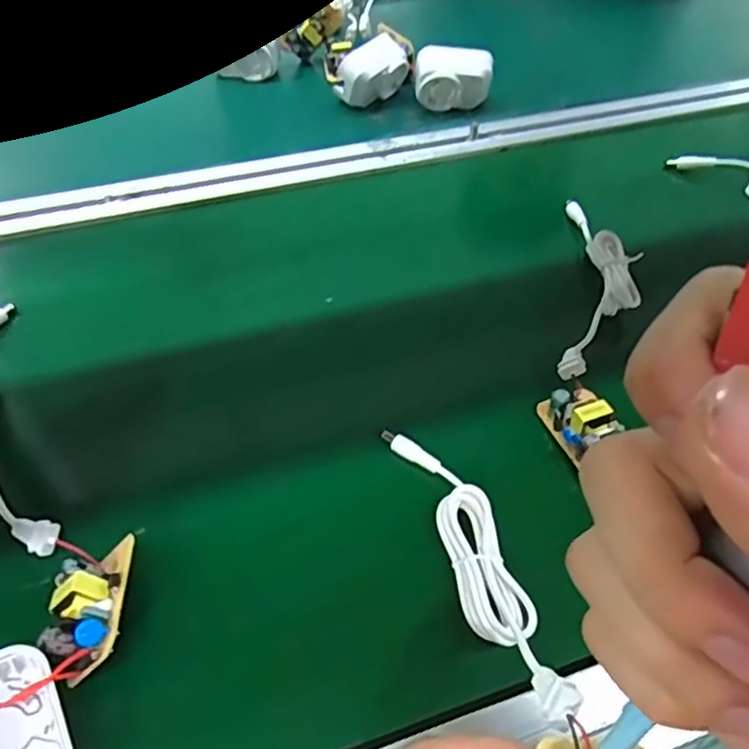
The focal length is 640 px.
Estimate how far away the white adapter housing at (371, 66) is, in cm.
60.9
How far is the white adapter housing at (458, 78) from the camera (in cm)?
59.5
